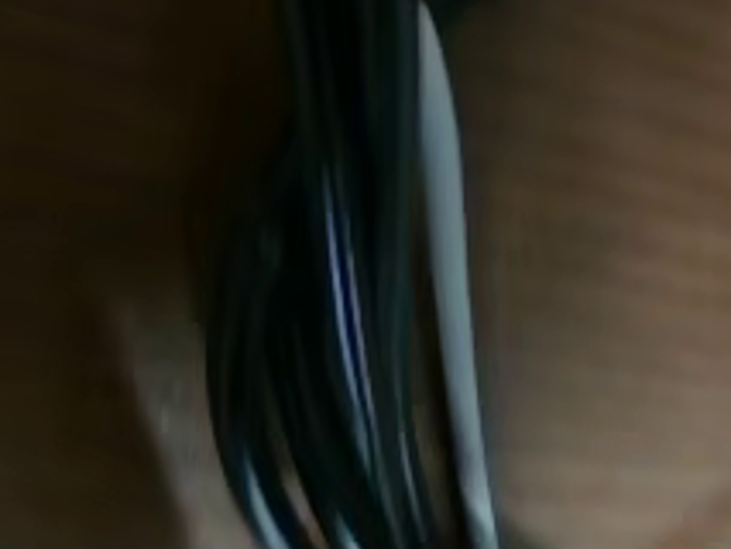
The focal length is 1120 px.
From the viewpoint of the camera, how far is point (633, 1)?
0.325 ft

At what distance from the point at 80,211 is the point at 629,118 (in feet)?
0.16

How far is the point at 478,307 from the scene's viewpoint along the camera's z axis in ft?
0.34

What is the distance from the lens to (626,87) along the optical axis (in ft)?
0.34

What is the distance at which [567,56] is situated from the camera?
3.87 inches

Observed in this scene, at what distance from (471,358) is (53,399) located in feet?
0.13

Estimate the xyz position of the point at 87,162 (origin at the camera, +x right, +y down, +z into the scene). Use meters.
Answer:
(-0.021, -0.008, 0.085)

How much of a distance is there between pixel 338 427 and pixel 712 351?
0.05 m

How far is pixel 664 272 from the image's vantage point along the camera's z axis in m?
0.11

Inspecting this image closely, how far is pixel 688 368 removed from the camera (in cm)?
11.8

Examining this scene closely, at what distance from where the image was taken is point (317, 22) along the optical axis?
0.280ft

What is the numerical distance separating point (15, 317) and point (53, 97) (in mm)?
17

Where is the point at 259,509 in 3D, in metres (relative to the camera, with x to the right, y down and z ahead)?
(-0.009, 0.021, 0.098)

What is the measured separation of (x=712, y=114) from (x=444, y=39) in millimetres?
30

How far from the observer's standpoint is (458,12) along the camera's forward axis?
0.09 metres

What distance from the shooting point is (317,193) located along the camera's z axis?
8.8 centimetres

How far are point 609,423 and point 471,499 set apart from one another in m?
0.02

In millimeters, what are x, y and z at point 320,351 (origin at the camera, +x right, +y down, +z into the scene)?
(-4, 7, 93)
